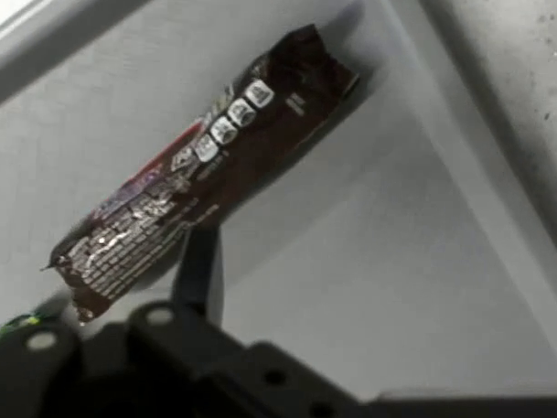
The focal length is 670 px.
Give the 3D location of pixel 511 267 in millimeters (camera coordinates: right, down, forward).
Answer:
(88, 22, 256)

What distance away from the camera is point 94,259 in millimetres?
240

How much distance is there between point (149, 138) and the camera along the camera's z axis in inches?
9.93

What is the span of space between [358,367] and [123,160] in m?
0.13

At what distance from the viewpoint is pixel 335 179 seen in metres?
0.25

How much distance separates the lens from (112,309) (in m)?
0.28

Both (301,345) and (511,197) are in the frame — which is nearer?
(511,197)

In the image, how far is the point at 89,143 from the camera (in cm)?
25.6

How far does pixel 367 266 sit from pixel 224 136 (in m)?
0.08

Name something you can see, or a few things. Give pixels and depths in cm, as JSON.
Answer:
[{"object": "dark brown bar", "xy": [225, 160], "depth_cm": 21.9}]

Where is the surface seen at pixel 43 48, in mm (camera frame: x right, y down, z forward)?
(-83, -57, 233)

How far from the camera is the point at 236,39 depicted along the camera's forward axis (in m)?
0.23

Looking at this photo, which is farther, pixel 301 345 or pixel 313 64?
pixel 301 345

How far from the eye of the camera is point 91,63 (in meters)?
0.24

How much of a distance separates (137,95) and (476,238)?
0.453 feet

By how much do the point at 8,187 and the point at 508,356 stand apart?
212 mm

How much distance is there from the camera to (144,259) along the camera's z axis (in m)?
0.24

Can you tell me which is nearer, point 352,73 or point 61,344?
point 61,344
